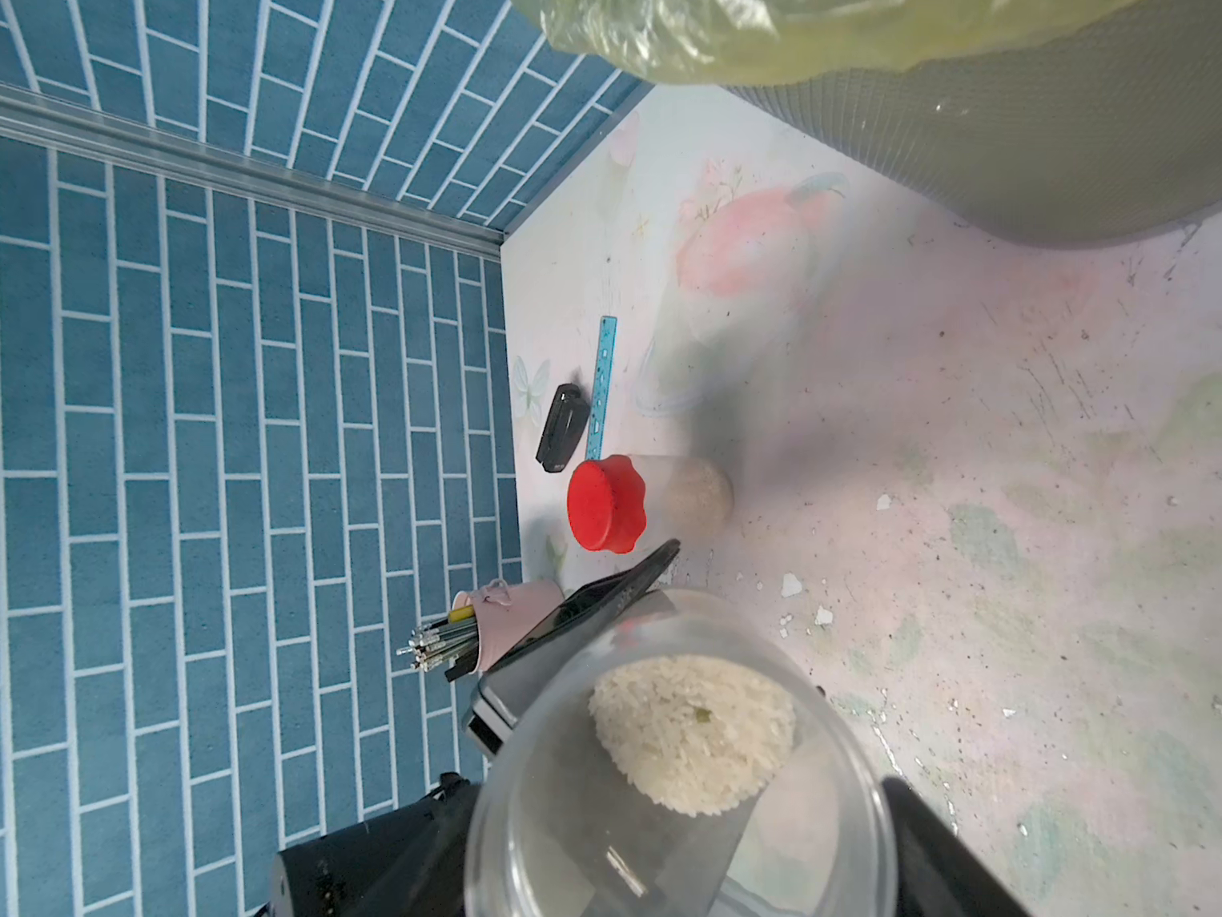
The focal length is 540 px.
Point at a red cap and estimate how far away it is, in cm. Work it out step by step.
Position in the image: (605, 496)
Opposite edges: (604, 458), (608, 550)
Size in pixels = √((608 − 604)² + (550 − 458)²) = 92 px
Real size ≈ 6.4 cm
Distance from the camera = focal length × real size ÷ size in pixels = 540 × 6.4 ÷ 92 = 37.6 cm
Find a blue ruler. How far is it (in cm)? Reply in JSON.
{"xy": [610, 323], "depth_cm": 60.5}
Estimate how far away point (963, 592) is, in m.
0.336
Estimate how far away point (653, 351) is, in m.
0.553
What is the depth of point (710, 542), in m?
0.498
